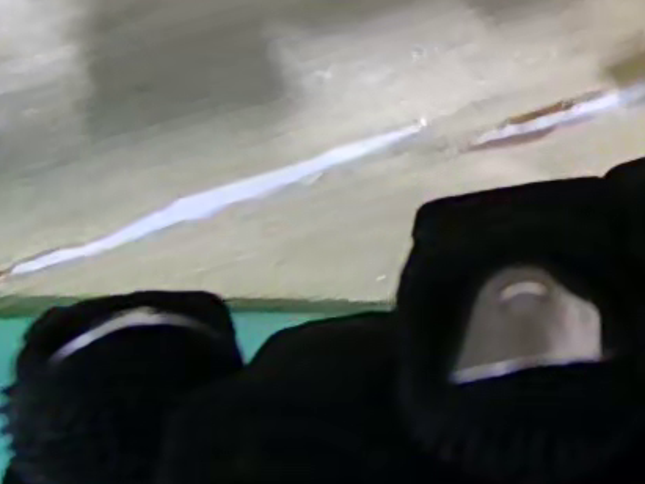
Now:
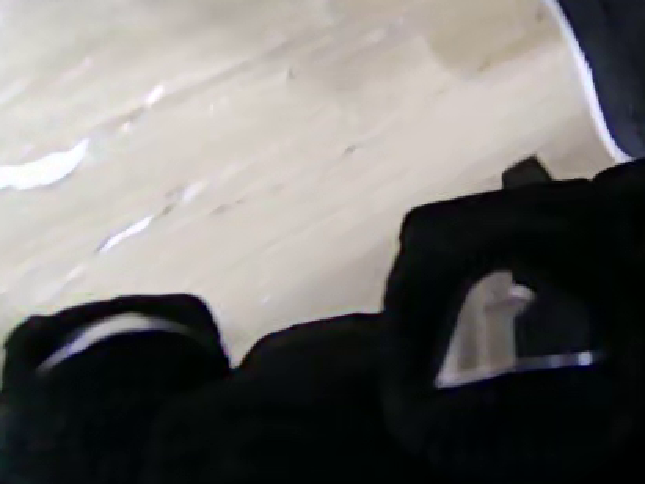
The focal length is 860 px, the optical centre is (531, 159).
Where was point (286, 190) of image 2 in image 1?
out of view
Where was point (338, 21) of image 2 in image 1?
out of view
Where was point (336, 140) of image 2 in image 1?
out of view
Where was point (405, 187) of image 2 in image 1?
out of view
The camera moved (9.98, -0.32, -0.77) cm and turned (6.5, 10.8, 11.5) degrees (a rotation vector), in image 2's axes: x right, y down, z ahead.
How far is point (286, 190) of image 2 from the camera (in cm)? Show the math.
In image 1: out of view, so can't triangulate
Depth by eye: about 23.0 cm
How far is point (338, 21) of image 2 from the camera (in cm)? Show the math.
In image 1: out of view, so can't triangulate
Depth by eye: about 18.7 cm
